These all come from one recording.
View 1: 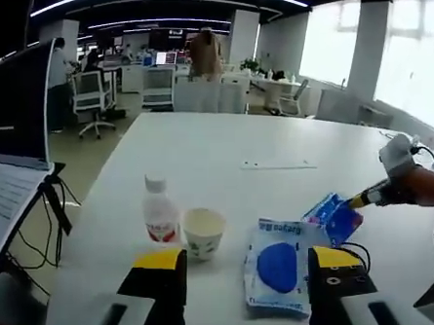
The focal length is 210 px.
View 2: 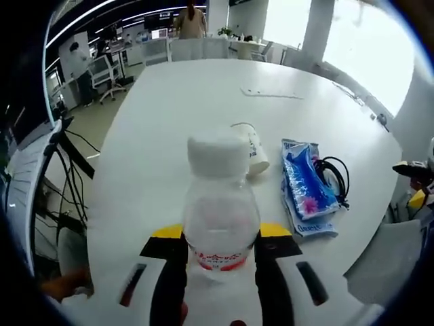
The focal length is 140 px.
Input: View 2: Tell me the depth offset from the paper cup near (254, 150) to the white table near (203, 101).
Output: 18.6 centimetres.
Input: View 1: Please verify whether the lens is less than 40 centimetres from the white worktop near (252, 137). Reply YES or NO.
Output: NO.
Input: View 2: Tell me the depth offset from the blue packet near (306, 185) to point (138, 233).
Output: -3.6 centimetres.
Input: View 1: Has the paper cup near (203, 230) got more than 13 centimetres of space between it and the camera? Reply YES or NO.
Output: YES.
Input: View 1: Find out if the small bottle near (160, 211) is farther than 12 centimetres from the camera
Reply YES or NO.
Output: YES.
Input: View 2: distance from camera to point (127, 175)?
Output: 23.8 centimetres.
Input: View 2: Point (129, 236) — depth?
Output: 17.2 centimetres.
